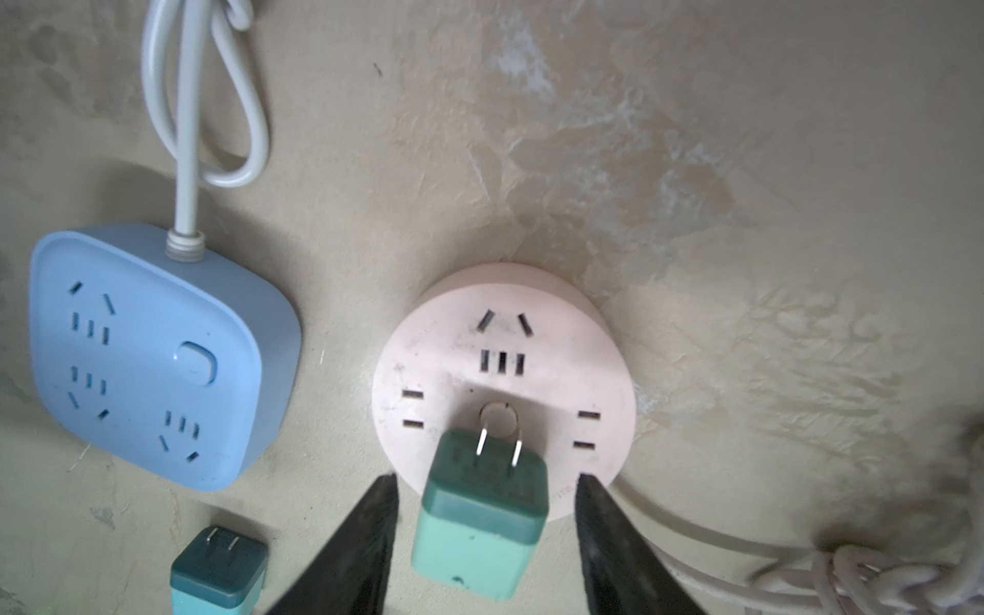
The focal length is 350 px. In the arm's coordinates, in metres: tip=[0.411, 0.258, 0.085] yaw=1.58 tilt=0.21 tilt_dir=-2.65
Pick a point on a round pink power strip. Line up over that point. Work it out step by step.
Round pink power strip: at (504, 336)
Spot straight below the gripper: (498, 421)
Offset right in the image ≈ 0.001 m
Offset up in the image ≈ 0.032 m
Image right, in the arm's axes = (cos(yaw), sin(yaw)) = (cos(1.58), sin(1.58)) = (-0.009, 1.000)
Image up, in the arm's axes = (-sin(yaw), cos(yaw)) = (-1.000, -0.009)
Move = offset right × image right + offset up × image up = 0.001 × (-0.009, 1.000) + 0.032 × (-1.000, -0.009) = (-0.032, 0.001) m
New position = tip + move = (0.411, 0.258) + (-0.032, 0.001) = (0.379, 0.259) m
Length of the move = √((-0.032)² + 0.001²) = 0.032 m
Lined up before moving (within 0.02 m)? 0.032 ≥ 0.02, so no
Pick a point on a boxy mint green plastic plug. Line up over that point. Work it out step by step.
Boxy mint green plastic plug: at (487, 503)
Spot straight below the gripper: (498, 421)
Offset right in the image ≈ -0.002 m
Offset up in the image ≈ -0.014 m
Image right, in the arm's axes = (cos(yaw), sin(yaw)) = (cos(1.58), sin(1.58)) = (-0.009, 1.000)
Image up, in the arm's axes = (-sin(yaw), cos(yaw)) = (-1.000, -0.009)
Move = offset right × image right + offset up × image up = -0.002 × (-0.009, 1.000) + (-0.014) × (-1.000, -0.009) = (0.014, -0.002) m
New position = tip + move = (0.411, 0.258) + (0.014, -0.002) = (0.425, 0.256) m
Length of the move = √(0.014² + (-0.002)²) = 0.014 m
Lined up before moving (within 0.02 m)? 0.014 < 0.02, so yes
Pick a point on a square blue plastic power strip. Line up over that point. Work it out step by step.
Square blue plastic power strip: at (165, 344)
Spot straight below the gripper: (498, 421)
Offset right in the image ≈ -0.131 m
Offset up in the image ≈ 0.023 m
Image right, in the arm's axes = (cos(yaw), sin(yaw)) = (cos(1.58), sin(1.58)) = (-0.009, 1.000)
Image up, in the arm's axes = (-sin(yaw), cos(yaw)) = (-1.000, -0.009)
Move = offset right × image right + offset up × image up = -0.131 × (-0.009, 1.000) + 0.023 × (-1.000, -0.009) = (-0.022, -0.131) m
New position = tip + move = (0.411, 0.258) + (-0.022, -0.131) = (0.389, 0.127) m
Length of the move = √((-0.022)² + (-0.131)²) = 0.133 m
Lined up before moving (within 0.02 m)? 0.133 ≥ 0.02, so no
